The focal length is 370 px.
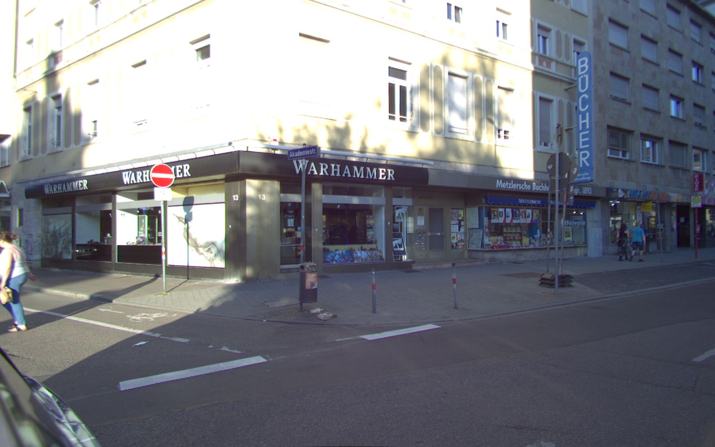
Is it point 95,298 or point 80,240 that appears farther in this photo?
point 80,240

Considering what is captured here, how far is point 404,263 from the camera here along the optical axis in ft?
43.7

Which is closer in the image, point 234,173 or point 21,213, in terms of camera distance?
point 234,173

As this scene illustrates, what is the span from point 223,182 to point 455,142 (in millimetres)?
8875

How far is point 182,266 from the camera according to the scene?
12017 mm

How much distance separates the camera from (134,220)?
14711mm

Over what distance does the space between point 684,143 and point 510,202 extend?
18.2 meters

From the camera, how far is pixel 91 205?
16208mm

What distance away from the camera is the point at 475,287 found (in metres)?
10.0

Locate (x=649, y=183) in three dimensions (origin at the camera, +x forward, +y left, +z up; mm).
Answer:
(21882, -17514, 2240)

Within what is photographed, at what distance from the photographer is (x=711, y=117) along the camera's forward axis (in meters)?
26.3

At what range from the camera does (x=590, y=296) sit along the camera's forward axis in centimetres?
895

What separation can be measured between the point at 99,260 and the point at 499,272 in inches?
600

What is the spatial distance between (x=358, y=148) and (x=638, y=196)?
17.1 m

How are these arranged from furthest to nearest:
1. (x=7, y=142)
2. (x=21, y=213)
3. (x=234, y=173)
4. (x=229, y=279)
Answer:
(x=7, y=142), (x=21, y=213), (x=229, y=279), (x=234, y=173)

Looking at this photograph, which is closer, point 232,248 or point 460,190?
point 232,248

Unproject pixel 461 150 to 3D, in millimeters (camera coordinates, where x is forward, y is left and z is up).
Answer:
(14761, -4344, 2772)

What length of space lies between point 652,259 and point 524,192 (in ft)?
27.5

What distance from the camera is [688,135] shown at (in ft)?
80.1

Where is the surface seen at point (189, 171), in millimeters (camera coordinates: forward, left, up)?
(10845, 4735, 1428)

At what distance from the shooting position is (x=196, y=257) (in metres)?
11.7

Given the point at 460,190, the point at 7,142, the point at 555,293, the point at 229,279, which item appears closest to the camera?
the point at 555,293

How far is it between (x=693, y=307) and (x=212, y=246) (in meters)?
11.8
